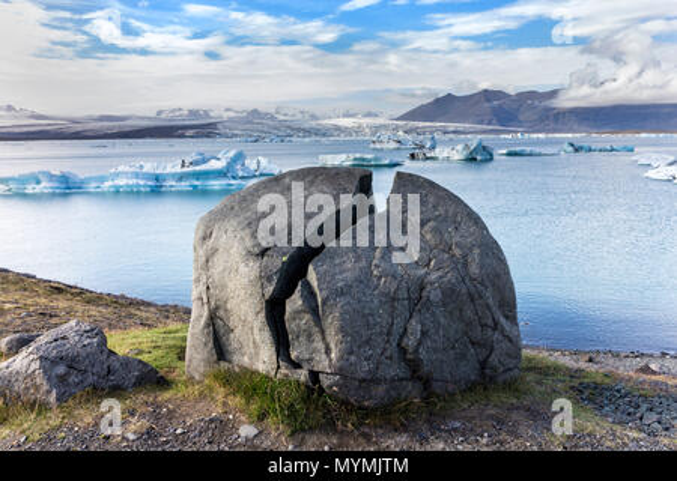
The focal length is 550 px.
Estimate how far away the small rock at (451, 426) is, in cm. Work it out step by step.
Edges: (442, 426), (462, 425)
Actual size: about 23.4 cm
Apparent size = sqrt((462 - 442)^2 + (426 - 425)^2) = 20 px
Distance = focal length * actual size / apparent size = 550 * 23.4 / 20 = 643.5 cm
